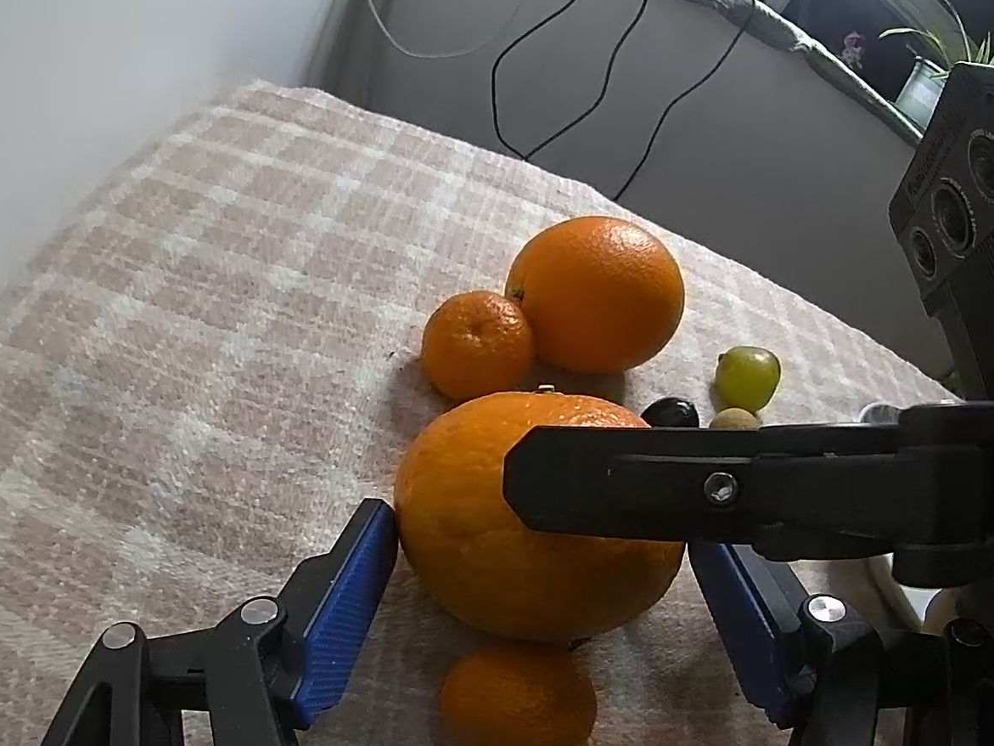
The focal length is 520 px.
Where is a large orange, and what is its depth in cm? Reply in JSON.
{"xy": [598, 290], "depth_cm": 18.5}
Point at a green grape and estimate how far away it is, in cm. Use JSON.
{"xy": [749, 370], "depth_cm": 24.0}
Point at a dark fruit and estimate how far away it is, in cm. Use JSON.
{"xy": [669, 412], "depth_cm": 19.9}
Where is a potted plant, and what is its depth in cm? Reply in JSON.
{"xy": [918, 98], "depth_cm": 56.1}
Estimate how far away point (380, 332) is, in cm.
18.8
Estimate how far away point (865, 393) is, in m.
0.339
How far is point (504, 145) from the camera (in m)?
0.564
